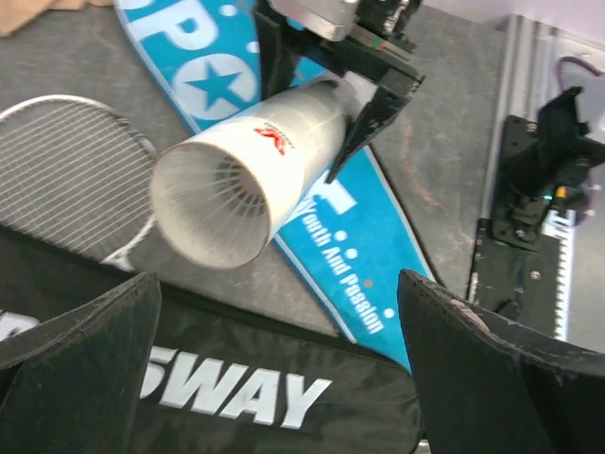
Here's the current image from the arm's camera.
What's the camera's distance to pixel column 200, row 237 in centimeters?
about 21.0 centimetres

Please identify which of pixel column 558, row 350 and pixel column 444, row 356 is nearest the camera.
pixel column 558, row 350

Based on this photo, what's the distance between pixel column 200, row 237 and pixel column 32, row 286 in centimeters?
about 28.2 centimetres

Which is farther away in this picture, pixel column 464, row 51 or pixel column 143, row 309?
pixel column 464, row 51

